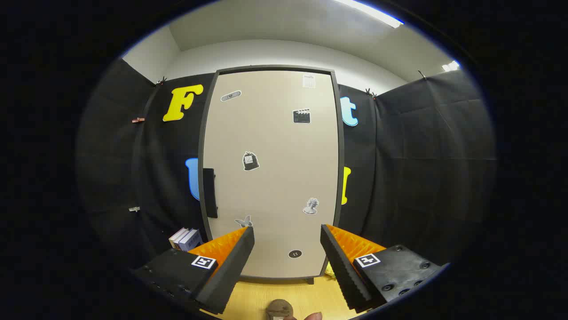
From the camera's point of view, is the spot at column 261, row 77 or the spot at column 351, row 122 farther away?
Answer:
The spot at column 351, row 122
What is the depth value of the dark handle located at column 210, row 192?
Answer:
32.1 centimeters
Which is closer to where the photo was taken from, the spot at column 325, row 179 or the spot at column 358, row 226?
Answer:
The spot at column 325, row 179
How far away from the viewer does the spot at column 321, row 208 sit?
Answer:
35.2 centimeters
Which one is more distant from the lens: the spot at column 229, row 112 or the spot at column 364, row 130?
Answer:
The spot at column 364, row 130
